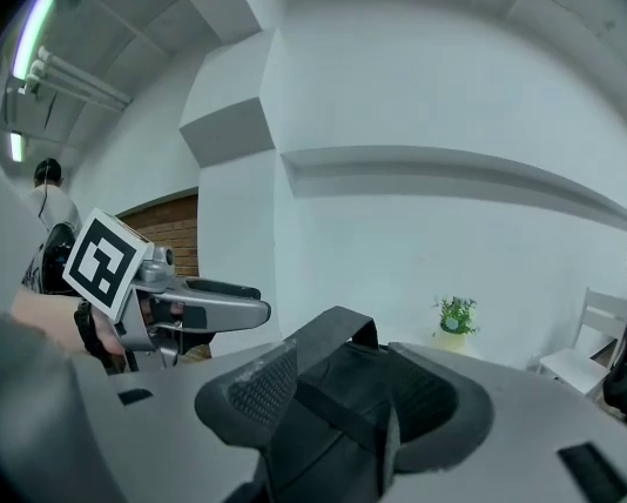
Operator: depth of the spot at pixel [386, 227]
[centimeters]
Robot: Roughly 74.0 centimeters
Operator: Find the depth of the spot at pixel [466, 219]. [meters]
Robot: Roughly 0.644 meters
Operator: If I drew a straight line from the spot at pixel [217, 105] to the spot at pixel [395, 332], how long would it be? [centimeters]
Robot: Roughly 123.1 centimeters
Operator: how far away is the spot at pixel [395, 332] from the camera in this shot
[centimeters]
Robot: Roughly 73.4 centimeters
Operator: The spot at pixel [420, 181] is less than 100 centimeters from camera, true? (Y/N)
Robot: Y
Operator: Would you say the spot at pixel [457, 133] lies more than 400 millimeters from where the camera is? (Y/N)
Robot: Y
